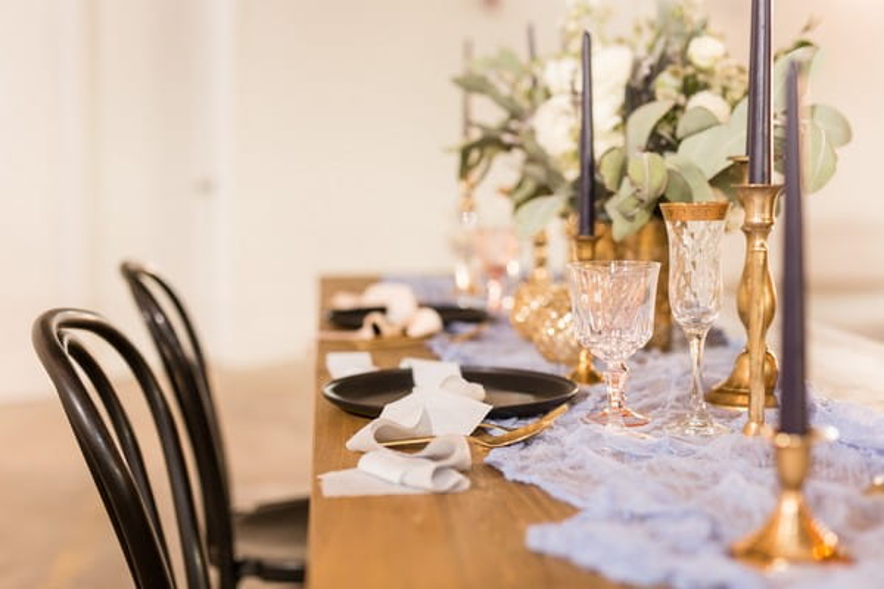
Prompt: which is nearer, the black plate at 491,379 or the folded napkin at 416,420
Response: Looks like the folded napkin.

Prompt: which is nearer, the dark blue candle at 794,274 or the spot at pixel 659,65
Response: Looks like the dark blue candle at 794,274.

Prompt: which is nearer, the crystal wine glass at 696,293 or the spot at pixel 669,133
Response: Looks like the crystal wine glass at 696,293.

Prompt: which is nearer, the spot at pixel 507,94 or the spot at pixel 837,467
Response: Looks like the spot at pixel 837,467.

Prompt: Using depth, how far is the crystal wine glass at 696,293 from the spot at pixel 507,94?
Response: approx 2.4 ft

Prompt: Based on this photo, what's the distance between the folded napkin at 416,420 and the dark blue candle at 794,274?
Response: Straight line: 1.5 ft.

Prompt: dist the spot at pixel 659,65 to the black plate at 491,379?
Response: Approximately 1.5 ft.

